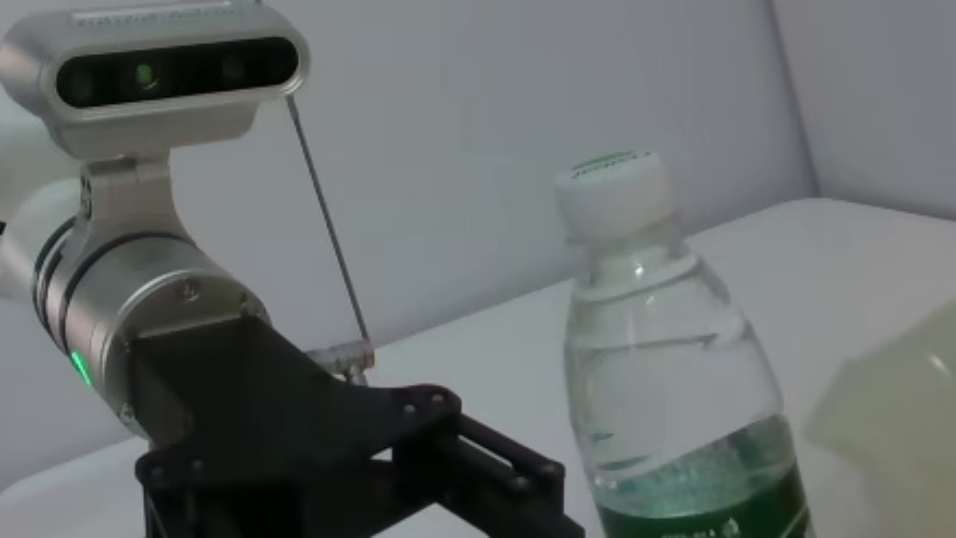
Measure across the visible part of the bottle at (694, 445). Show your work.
Real size ≈ 5.8 cm
Edge pixels: (587, 475), (786, 421)
Size in the image = √((786 - 587)² + (475 - 421)²) = 206 px
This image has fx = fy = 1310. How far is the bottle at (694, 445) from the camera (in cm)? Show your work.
Depth = focal length × real size / size in the image = 1310 × 5.8 / 206 = 36.9 cm
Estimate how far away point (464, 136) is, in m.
0.894
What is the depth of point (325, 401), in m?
0.347
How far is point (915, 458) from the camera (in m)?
0.468
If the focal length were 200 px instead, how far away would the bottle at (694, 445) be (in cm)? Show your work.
Depth = focal length × real size / size in the image = 200 × 5.8 / 206 = 5.6 cm
